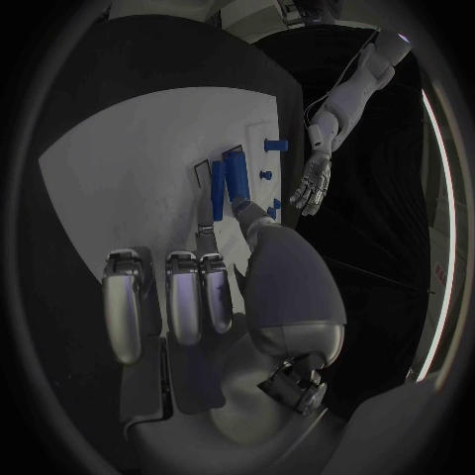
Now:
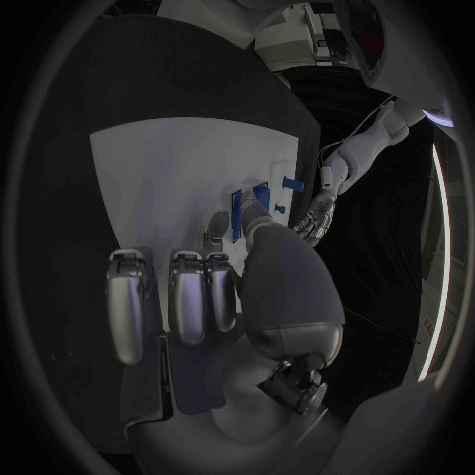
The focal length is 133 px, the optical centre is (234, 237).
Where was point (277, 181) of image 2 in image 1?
[257, 145]
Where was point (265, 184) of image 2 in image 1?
[238, 148]
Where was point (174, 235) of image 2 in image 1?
[137, 230]
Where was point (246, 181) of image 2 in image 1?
[217, 149]
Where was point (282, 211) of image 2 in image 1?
[268, 177]
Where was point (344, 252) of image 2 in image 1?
[347, 211]
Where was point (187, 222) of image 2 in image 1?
[149, 212]
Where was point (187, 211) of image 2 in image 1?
[146, 200]
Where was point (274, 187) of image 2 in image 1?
[254, 152]
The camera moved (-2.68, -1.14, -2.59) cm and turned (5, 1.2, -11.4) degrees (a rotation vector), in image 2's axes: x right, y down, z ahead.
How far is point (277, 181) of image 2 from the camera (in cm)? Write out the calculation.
Same point in image 1: (257, 145)
Lens distortion: too large to triangulate
Depth ≈ 24.9 cm
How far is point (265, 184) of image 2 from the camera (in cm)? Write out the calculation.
Same point in image 1: (238, 148)
Lens distortion: too large to triangulate
Depth ≈ 18.8 cm
